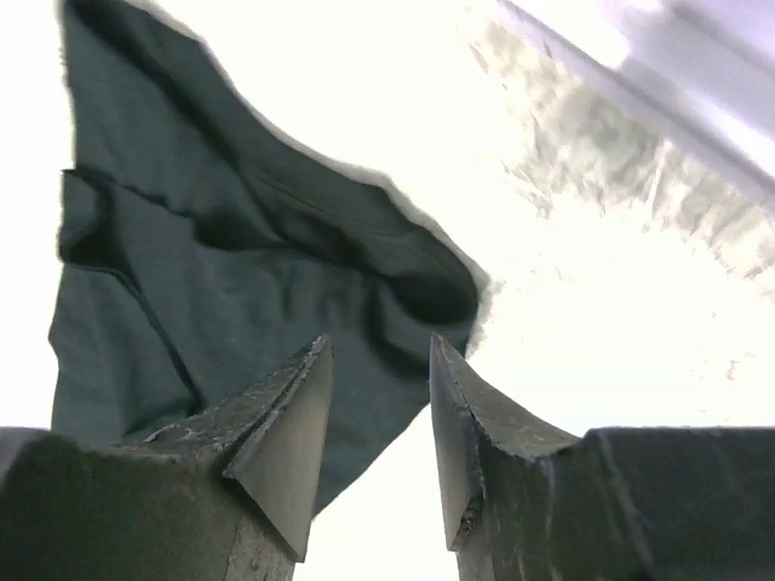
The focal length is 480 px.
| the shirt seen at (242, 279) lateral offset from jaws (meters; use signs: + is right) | -0.07 |
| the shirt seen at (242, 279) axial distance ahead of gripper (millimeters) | 76 |
